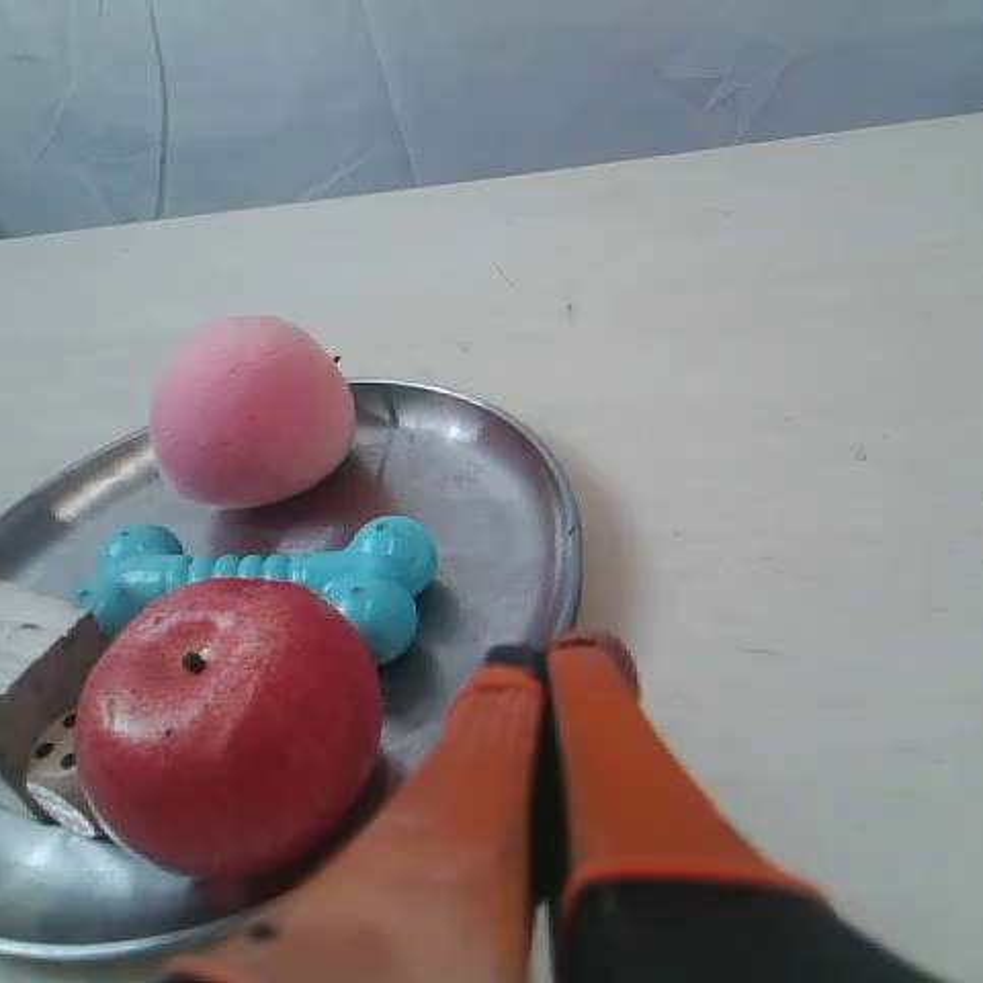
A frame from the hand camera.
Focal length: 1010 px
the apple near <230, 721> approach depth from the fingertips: 10 cm
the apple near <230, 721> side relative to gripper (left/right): left
